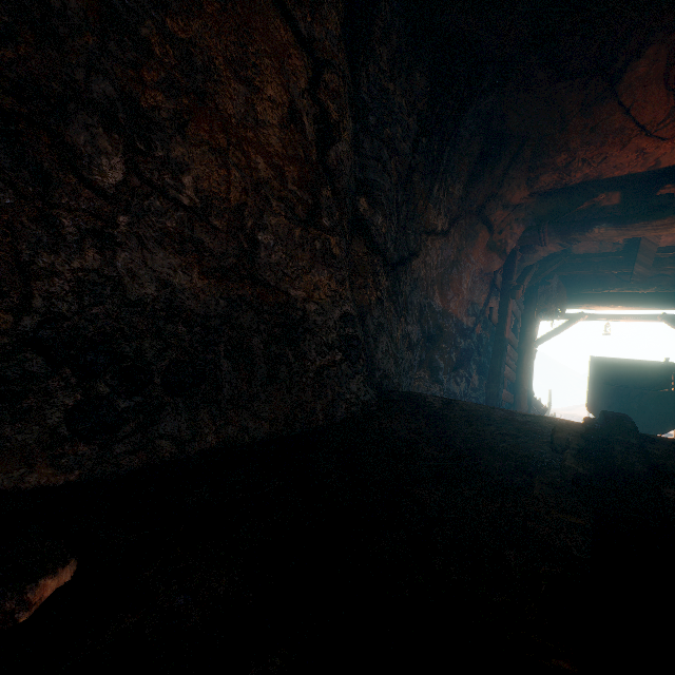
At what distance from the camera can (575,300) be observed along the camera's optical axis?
9.91 metres

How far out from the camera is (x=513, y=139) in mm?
5090

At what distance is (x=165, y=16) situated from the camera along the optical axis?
1793 mm

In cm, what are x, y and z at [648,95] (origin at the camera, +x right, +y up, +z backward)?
(375, 292, -407)

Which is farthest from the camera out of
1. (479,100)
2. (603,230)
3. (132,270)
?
(603,230)

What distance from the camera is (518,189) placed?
5523 mm

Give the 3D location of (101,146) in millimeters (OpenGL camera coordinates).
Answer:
(-1207, 980, -1729)

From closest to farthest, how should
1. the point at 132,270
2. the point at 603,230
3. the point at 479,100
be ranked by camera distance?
1. the point at 132,270
2. the point at 479,100
3. the point at 603,230

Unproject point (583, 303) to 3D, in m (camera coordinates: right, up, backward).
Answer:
(7.14, 0.99, -9.79)

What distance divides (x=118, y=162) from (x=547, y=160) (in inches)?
230

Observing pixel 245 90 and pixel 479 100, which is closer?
pixel 245 90

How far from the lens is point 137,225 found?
188cm

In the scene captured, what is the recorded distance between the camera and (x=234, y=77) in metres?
2.12

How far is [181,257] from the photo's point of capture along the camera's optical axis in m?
2.01

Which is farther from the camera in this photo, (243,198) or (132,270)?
(243,198)

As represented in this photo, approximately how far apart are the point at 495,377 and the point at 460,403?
4262mm

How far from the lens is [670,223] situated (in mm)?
5125

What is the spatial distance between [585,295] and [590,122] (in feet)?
21.9

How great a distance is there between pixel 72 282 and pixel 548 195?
23.2 feet

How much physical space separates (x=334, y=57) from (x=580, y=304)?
10.3m

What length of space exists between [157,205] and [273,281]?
0.79 metres

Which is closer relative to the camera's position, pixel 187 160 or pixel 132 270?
pixel 132 270

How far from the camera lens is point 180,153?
1.98m
